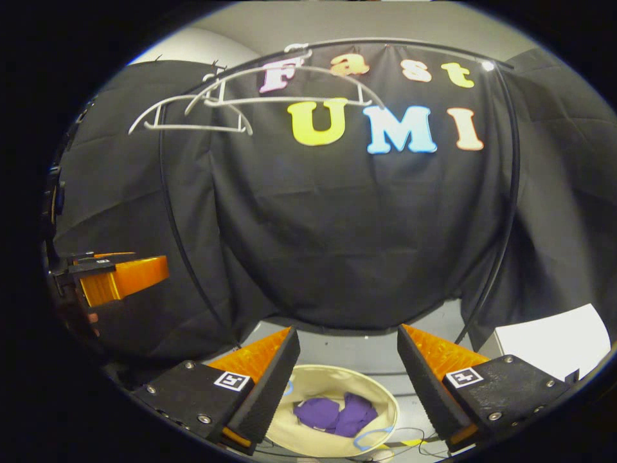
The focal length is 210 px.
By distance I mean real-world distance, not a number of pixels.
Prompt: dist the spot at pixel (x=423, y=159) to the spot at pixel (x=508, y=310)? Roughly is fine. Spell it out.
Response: ninety-seven centimetres

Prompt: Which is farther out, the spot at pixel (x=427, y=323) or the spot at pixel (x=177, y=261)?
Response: the spot at pixel (x=427, y=323)

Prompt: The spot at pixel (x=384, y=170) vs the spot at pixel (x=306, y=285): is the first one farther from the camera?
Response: no

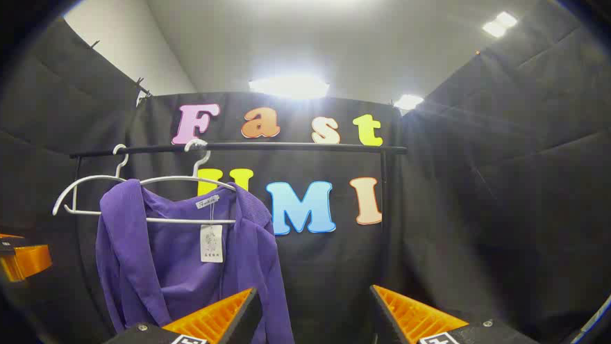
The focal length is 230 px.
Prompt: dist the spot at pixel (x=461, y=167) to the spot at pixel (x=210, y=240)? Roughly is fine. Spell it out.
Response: ninety-six centimetres

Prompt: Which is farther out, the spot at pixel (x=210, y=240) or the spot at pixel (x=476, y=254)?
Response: the spot at pixel (x=476, y=254)

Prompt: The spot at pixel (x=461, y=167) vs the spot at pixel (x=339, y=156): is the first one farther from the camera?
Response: no

